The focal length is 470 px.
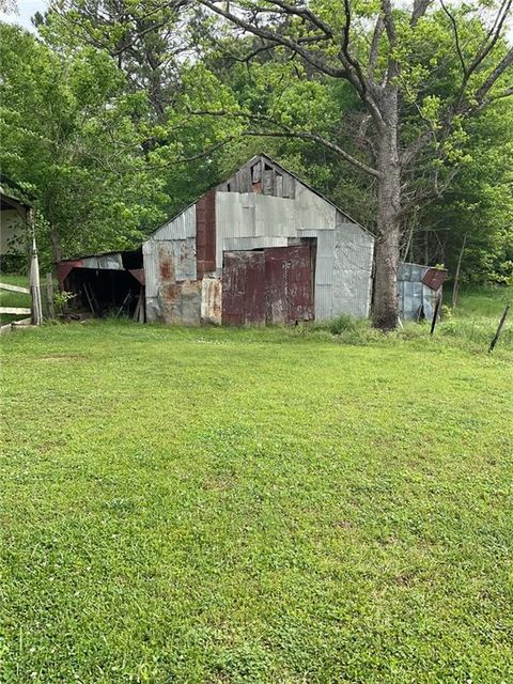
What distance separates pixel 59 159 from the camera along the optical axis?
11.7 meters

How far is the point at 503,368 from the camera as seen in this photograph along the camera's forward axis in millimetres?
7660

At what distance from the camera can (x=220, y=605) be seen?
2.31 m

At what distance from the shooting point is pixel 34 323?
1067cm

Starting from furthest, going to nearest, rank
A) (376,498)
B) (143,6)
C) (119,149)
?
(119,149) → (143,6) → (376,498)

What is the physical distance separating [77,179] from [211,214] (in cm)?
348

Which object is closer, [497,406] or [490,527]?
[490,527]

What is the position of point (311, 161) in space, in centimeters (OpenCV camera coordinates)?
(232, -759, 1986)

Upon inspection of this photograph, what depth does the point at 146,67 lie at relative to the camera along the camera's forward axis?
23.2 meters

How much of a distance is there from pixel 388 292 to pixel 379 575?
9556 mm

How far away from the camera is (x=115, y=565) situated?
2564mm

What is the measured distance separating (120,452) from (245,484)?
1.15m

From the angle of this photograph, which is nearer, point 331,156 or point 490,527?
point 490,527

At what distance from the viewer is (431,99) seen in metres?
9.36

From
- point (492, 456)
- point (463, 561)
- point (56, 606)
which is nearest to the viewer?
point (56, 606)

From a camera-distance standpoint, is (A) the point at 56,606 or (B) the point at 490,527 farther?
(B) the point at 490,527

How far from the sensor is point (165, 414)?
489 cm

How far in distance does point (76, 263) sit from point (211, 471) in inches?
398

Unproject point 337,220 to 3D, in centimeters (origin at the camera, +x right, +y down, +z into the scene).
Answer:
(199, -299, 1161)

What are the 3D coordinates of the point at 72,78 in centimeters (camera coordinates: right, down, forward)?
(-452, -646, 1156)

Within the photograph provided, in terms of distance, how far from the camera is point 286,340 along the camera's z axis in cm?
1044

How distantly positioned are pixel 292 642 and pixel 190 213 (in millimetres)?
10940

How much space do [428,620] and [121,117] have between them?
1365 cm
